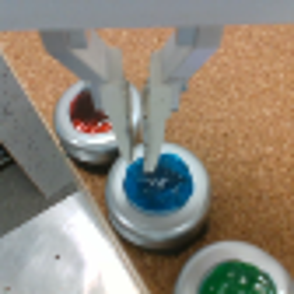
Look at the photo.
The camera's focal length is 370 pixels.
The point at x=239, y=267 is 4.2 centimetres above the table.
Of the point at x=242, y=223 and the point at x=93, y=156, the point at x=242, y=223 is lower.
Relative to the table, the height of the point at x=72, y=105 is 4.0 centimetres.
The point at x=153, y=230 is 3.8 centimetres above the table.
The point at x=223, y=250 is 3.4 centimetres above the table.
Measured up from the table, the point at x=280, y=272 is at 3.2 centimetres.
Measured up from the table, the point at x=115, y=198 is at 4.0 centimetres.
